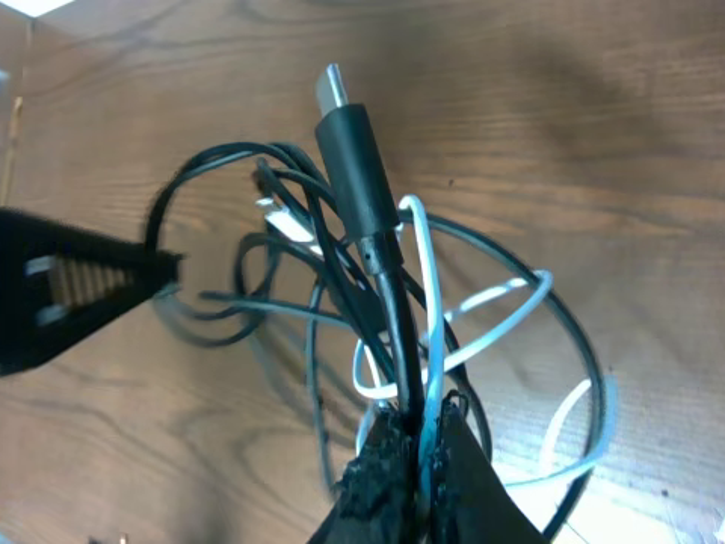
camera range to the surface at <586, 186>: 12.7 in
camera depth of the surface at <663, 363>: 11.3 in
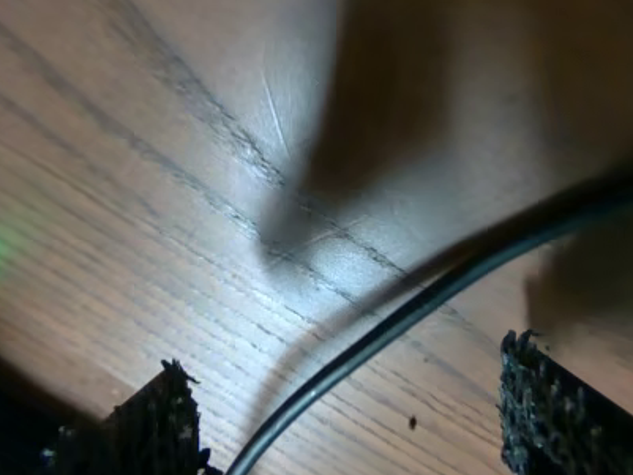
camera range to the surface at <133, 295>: 5.3 in
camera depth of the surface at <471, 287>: 4.0 in
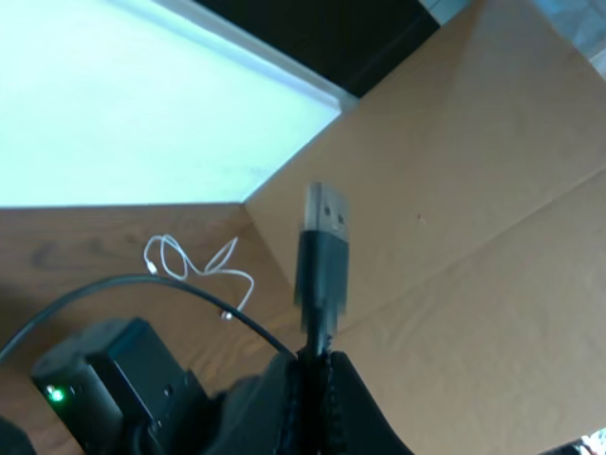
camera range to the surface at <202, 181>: 33.7 in
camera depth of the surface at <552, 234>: 28.7 in
